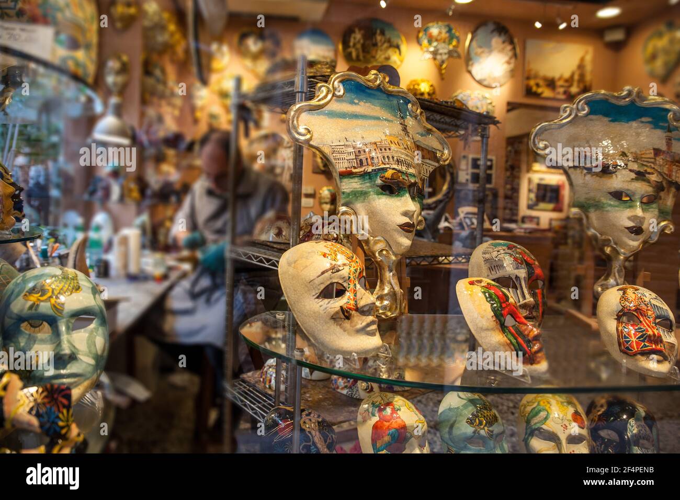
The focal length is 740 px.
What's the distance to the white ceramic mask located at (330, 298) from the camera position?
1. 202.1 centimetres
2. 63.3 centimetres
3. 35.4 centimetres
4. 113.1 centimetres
4.
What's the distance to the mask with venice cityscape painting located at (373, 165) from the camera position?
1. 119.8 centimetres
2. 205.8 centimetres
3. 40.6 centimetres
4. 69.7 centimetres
1.
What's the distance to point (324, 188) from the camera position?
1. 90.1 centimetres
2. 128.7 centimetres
2.
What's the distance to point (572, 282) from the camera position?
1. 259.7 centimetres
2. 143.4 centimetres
2.
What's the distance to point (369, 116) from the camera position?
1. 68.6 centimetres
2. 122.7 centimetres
2.
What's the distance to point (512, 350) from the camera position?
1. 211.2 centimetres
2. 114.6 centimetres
2.
